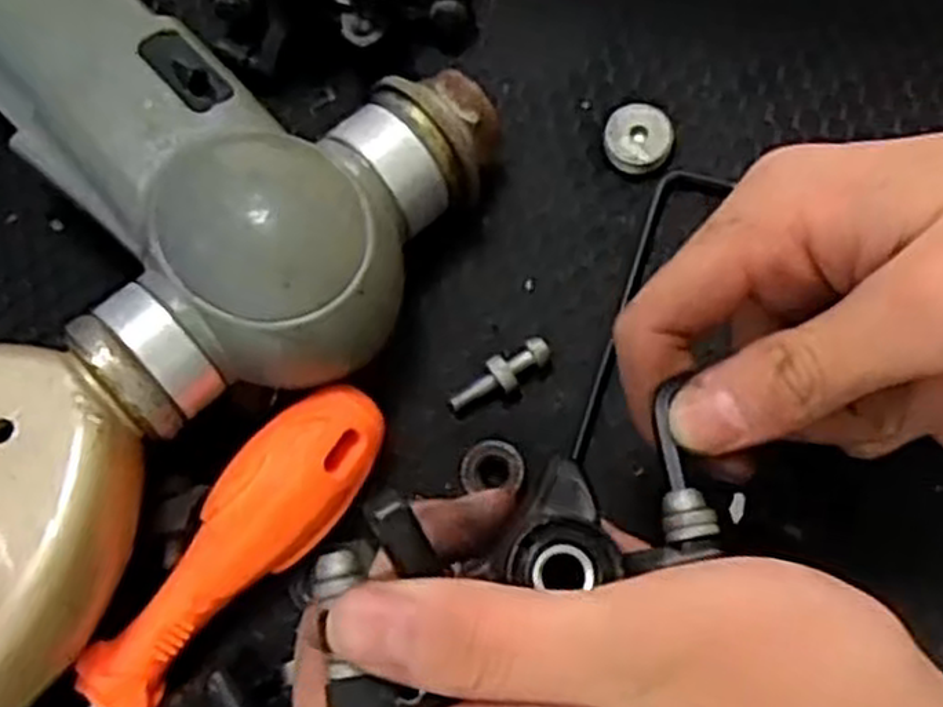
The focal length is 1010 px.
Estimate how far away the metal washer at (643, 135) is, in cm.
31.9
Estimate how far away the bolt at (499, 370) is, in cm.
30.1
